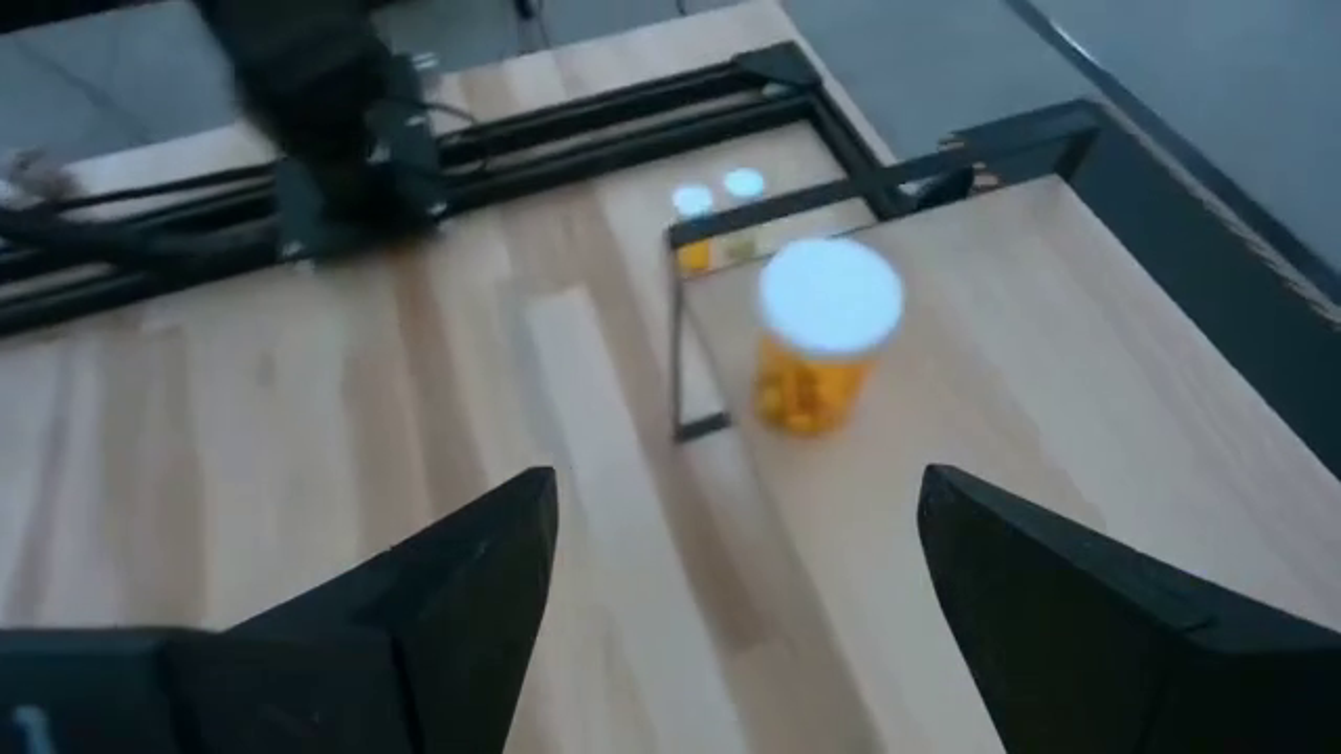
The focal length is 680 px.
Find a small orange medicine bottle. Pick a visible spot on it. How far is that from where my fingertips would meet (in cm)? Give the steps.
Where the fingertips would meet: pixel (742, 495), depth ~ 10.9 cm
Small orange medicine bottle: pixel (830, 285), depth ~ 22.2 cm
Forward = object depth - fingertip depth = 22.2 - 10.9 = 11.3 cm
Right of the fingertips ~ 4.0 cm
Down from the fingertips ~ -4.9 cm
Total distance = sqrt(forward**2 + right**2 + down**2) = sqrt(11.3**2 + 4.0**2 + (-4.9)**2) = 12.9 cm
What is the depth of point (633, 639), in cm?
36.7
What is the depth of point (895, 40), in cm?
204.4
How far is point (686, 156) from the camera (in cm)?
55.8
